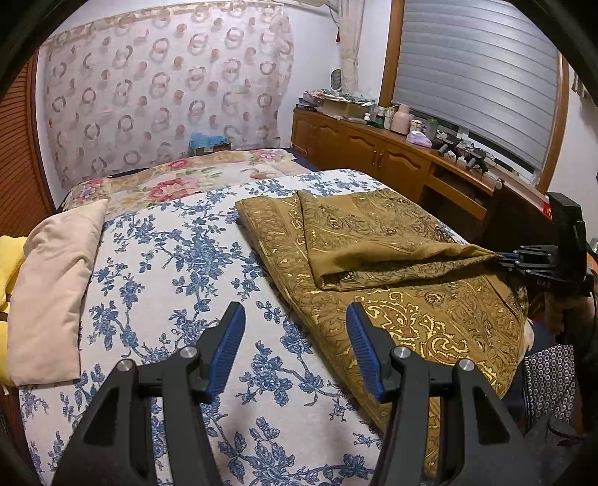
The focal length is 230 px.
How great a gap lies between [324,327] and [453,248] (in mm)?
186

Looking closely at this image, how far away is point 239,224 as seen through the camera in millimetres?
304

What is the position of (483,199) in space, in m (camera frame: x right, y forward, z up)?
(1.009, 0.923, 0.266)

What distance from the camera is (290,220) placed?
0.919 ft

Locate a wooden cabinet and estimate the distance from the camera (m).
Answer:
[374,157], 1.426 m

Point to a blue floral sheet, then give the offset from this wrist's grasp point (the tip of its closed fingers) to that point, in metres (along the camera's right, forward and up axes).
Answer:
[179,269], offset (-0.129, 0.099, 0.011)

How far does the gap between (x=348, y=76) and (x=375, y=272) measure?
7.154 feet

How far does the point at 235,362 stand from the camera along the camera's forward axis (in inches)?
6.44

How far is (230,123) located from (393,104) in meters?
1.45

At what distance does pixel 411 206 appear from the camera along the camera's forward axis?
14.97 inches

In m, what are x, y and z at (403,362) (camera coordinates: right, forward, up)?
(0.039, 0.070, -0.042)

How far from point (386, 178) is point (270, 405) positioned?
4.948ft

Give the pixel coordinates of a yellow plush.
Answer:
(9,258)

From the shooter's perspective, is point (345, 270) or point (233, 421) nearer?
point (233, 421)

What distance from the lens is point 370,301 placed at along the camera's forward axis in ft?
0.65

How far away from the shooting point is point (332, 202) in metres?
0.36

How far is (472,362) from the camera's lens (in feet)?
0.20

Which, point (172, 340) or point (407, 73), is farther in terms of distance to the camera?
point (407, 73)

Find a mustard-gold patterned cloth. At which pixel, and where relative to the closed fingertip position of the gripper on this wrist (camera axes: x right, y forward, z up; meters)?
(392, 269), offset (0.101, 0.096, 0.013)

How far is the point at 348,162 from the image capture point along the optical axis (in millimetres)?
1657

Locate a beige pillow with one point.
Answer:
[52, 284]

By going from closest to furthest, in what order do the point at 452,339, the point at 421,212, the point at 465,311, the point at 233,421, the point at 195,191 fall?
the point at 233,421
the point at 452,339
the point at 465,311
the point at 421,212
the point at 195,191
